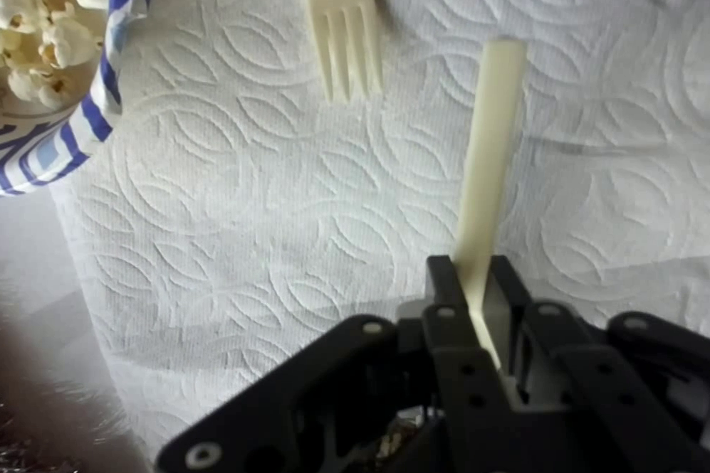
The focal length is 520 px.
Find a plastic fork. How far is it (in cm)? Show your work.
Position in the image: (347, 42)
Edge pixels: (312, 39), (380, 25)
Size in pixels = sqrt((380 - 312)^2 + (39 - 25)^2) = 69 px
Actual size: about 2.5 cm
Depth = focal length * actual size / size in pixels = 520 * 2.5 / 69 = 18.8 cm
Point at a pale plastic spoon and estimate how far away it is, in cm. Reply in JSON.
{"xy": [490, 149], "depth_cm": 14.6}
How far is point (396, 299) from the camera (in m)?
0.22
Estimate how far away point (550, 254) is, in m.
0.20
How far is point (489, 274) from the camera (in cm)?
16.0
